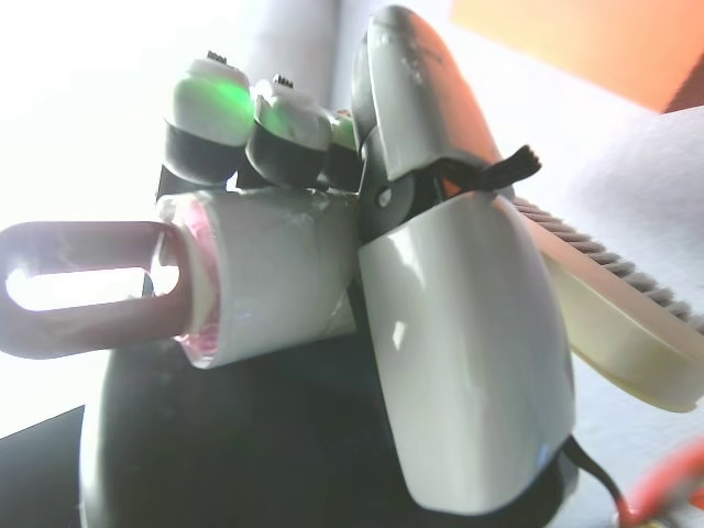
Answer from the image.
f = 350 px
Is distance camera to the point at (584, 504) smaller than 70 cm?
Yes
